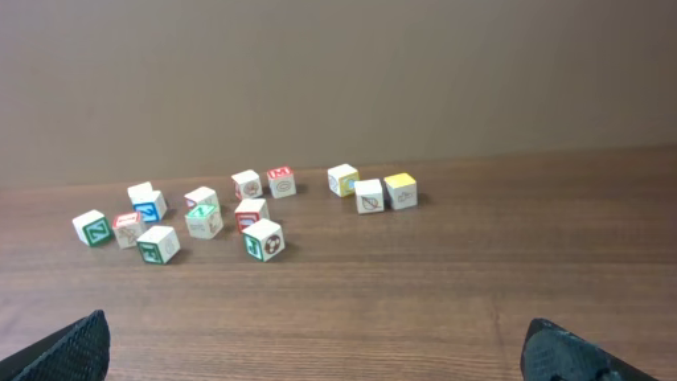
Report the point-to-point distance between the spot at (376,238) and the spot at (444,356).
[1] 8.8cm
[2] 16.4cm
2
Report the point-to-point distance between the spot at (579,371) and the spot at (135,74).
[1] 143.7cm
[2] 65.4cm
2
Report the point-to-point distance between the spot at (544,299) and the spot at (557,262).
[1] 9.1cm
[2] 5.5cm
2
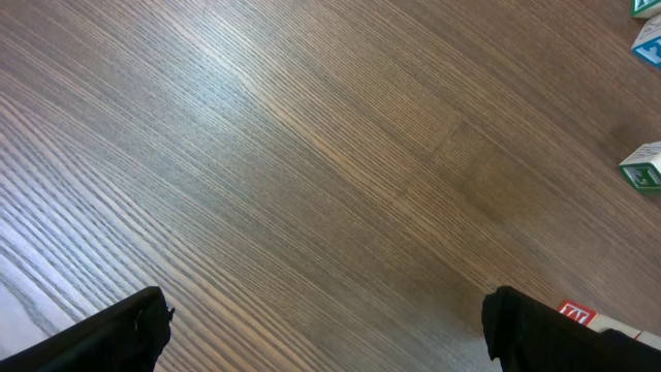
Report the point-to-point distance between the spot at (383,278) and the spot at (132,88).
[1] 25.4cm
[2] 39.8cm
1
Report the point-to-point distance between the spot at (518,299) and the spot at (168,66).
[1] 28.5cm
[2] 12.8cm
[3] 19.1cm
1
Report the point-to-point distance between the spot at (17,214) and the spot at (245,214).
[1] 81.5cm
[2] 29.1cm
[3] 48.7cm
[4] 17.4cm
4
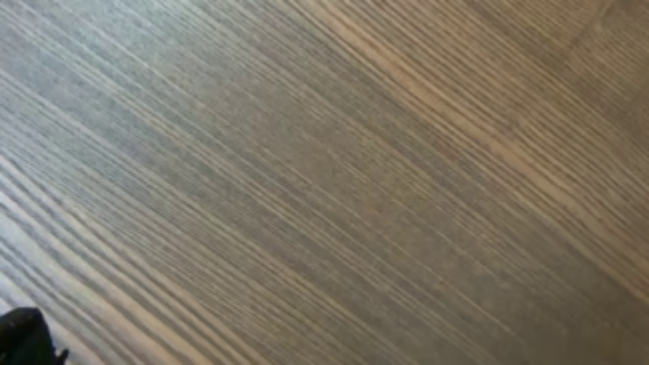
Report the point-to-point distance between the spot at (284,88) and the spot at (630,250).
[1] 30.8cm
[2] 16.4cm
2
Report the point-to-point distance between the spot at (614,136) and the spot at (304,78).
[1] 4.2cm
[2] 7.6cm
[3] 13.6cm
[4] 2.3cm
3
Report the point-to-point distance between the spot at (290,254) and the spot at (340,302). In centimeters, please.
2.9cm
